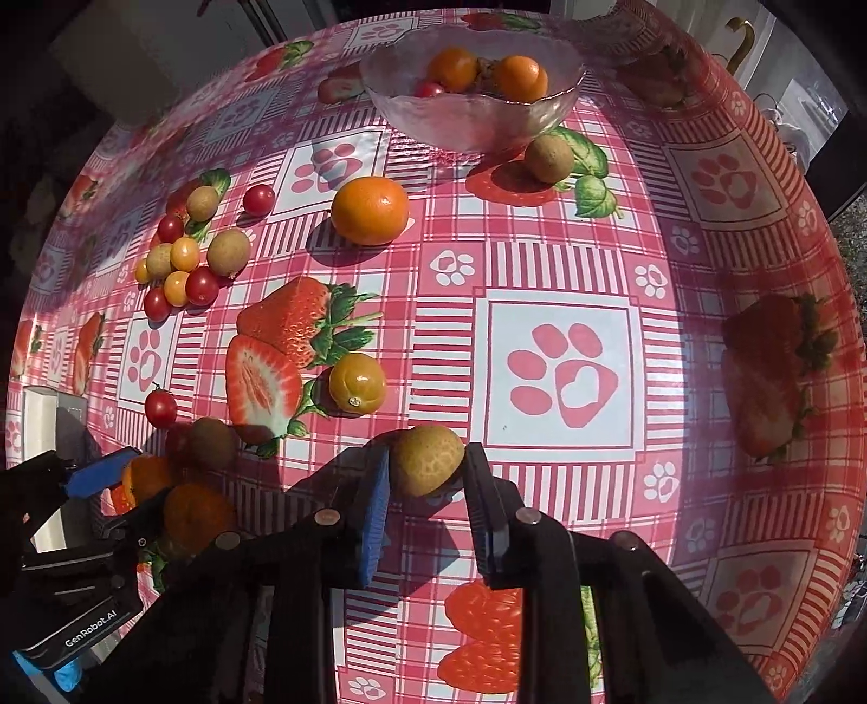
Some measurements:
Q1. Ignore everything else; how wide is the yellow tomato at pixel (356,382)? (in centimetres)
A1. ~2.3 cm

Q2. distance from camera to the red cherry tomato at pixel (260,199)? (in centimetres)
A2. ~16.1 cm

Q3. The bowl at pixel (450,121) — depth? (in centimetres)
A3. ~12.4 cm

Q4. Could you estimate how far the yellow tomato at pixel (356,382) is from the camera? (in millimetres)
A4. ~124 mm

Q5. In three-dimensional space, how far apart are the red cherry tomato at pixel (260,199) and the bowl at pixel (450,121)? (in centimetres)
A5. ~11.6 cm

